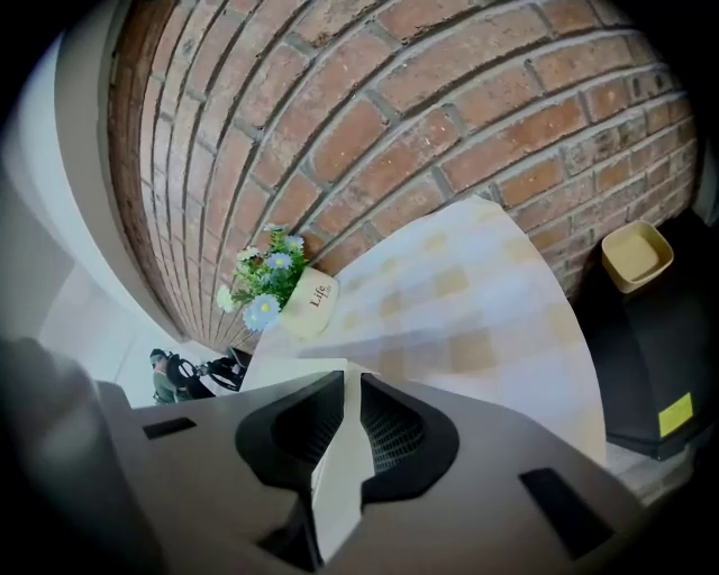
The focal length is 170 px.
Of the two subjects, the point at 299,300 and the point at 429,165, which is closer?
the point at 429,165

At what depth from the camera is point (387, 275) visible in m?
0.23

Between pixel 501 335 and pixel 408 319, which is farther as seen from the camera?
pixel 408 319

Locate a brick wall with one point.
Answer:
(449,113)

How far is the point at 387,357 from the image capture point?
167mm

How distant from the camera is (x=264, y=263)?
0.815ft

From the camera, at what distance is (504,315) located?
10.3 centimetres

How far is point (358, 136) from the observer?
0.521 ft

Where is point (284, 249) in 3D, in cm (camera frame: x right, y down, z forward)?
(-11.7, -6.1, 25.8)

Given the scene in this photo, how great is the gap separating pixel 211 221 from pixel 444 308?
0.43 meters

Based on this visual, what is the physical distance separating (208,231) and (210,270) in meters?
0.17

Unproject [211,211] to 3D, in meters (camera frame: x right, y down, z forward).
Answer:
(-0.286, -0.150, 0.256)

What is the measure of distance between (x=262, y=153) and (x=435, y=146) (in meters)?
0.22

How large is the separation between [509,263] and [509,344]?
0.07m

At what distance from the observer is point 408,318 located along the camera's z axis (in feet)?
0.56

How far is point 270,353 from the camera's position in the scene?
45.5 centimetres

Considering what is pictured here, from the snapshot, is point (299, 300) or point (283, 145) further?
point (299, 300)

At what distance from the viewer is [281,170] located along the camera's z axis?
7.79 inches
